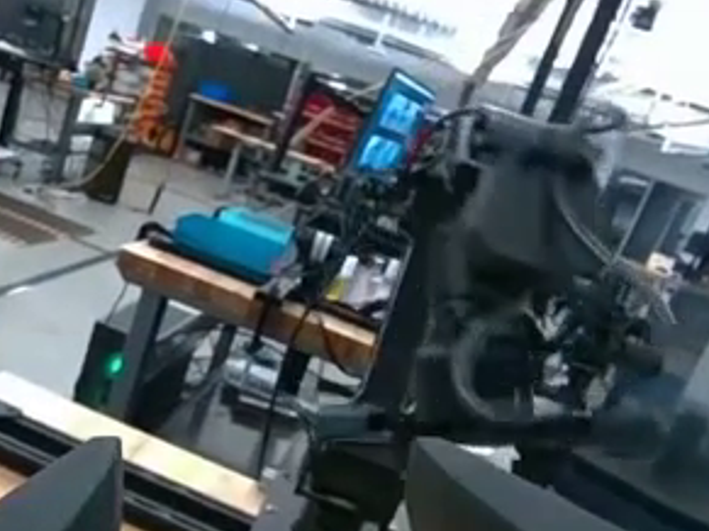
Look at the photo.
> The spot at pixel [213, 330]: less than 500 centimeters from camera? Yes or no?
Yes
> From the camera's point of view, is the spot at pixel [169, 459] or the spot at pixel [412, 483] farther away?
The spot at pixel [169, 459] is more distant.
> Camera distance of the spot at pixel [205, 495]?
Roughly 74.2 centimeters from the viewpoint.
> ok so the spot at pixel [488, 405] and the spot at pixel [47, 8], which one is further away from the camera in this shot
The spot at pixel [47, 8] is the farther one.
